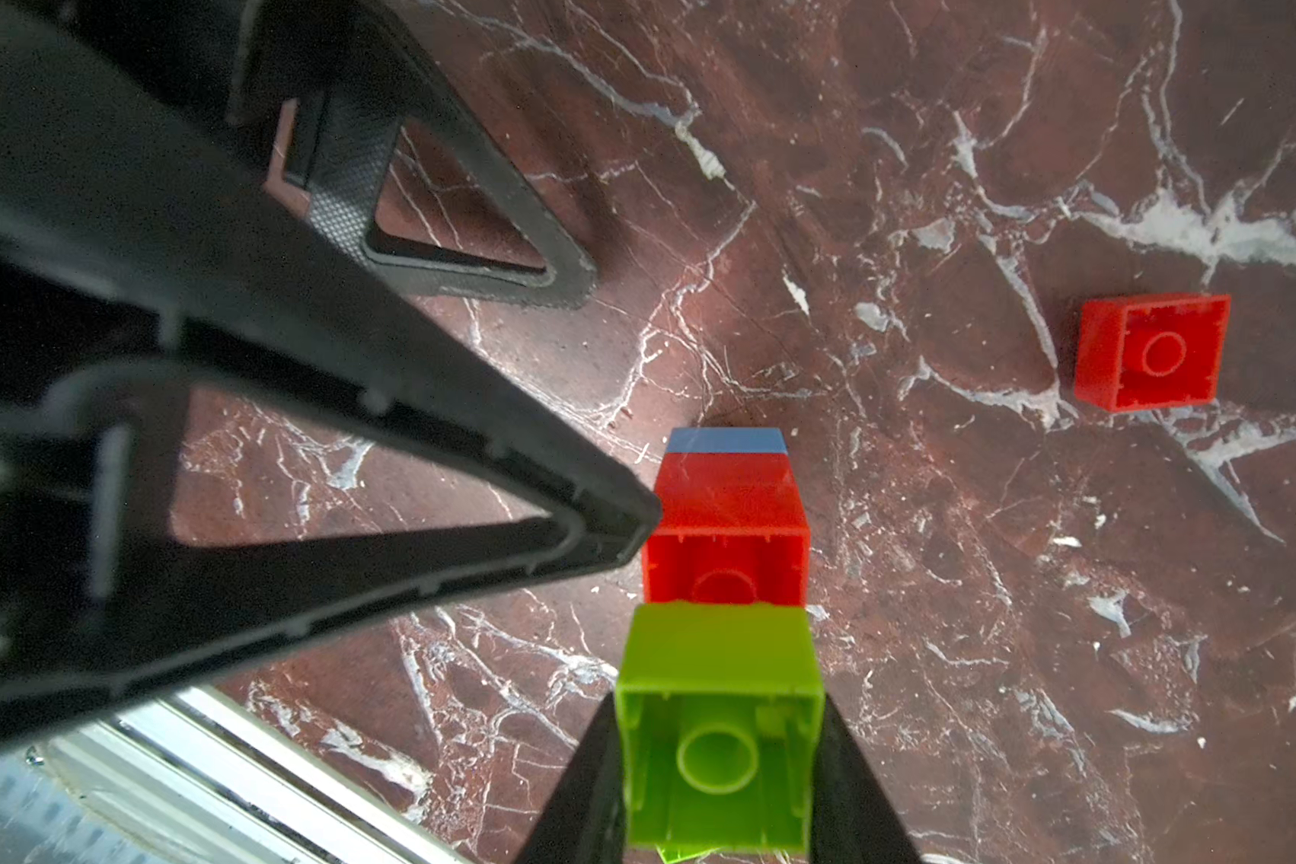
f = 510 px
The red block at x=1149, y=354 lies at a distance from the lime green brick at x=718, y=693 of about 6.8 in.
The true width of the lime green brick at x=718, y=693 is 1.3 in.
